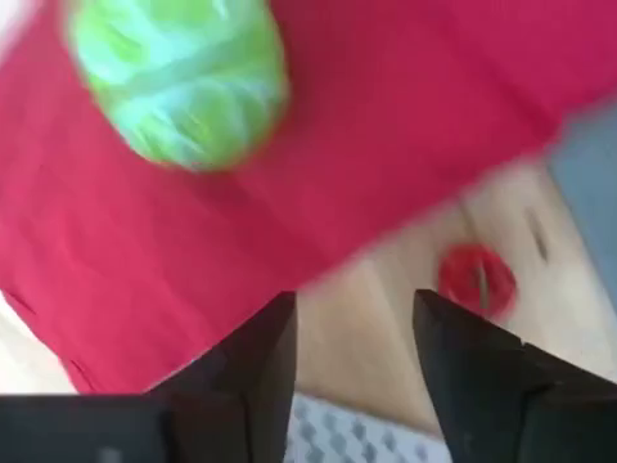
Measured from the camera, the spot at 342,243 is 0.129 m away.
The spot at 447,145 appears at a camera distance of 0.108 m.
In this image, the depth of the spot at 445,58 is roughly 0.102 m.
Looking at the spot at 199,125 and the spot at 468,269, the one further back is the spot at 468,269.
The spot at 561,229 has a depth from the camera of 0.112 m.
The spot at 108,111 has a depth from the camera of 0.101 m.
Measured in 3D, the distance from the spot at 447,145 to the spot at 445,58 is 0.021 m.
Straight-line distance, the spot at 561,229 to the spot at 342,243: 0.061 m.
